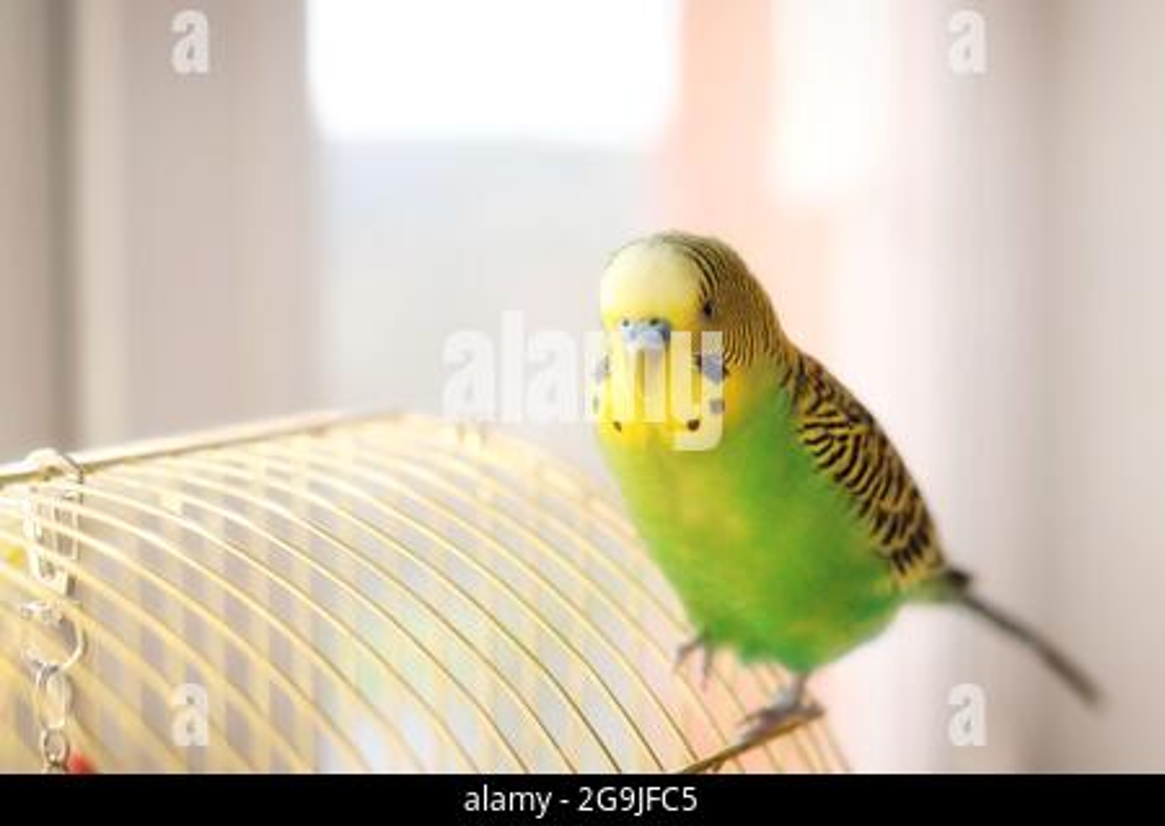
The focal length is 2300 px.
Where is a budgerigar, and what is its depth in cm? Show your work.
Position in the image: (762, 477)
Opposite edges: (617, 255), (1088, 700)
Size in the image = sqrt((1088 - 617)^2 + (700 - 255)^2) = 648 px
Actual size ≈ 13.5 cm
Distance from the camera = focal length * actual size / size in the image = 2300 * 13.5 / 648 = 47.9 cm
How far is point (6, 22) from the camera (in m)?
0.680
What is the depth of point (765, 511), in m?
0.476
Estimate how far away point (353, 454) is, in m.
0.634
